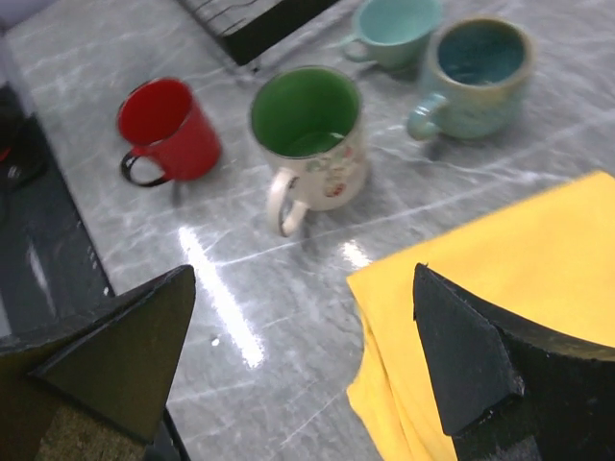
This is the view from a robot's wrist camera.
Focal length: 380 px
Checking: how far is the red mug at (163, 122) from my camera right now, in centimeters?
Depth: 44.9 centimeters.

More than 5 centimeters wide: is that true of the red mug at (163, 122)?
Yes

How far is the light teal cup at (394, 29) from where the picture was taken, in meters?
Its depth is about 0.462 meters.

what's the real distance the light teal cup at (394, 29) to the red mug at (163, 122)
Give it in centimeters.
I get 30.3 centimeters.

